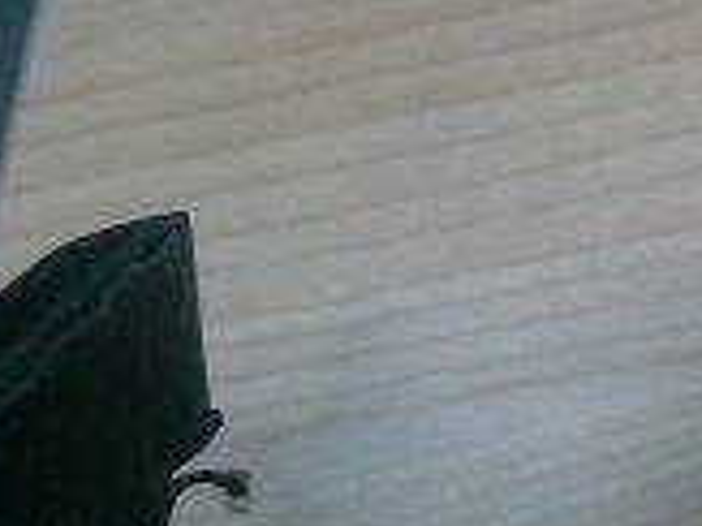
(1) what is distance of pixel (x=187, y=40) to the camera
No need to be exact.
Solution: About 7 in from the camera.
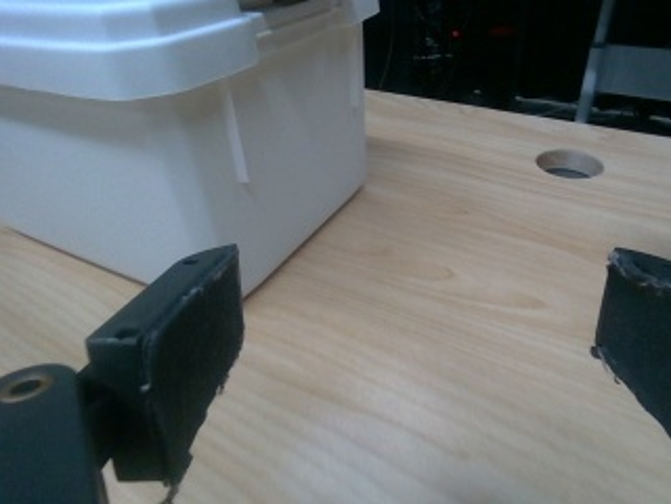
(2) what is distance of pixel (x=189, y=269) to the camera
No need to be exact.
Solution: About 3 in from the camera.
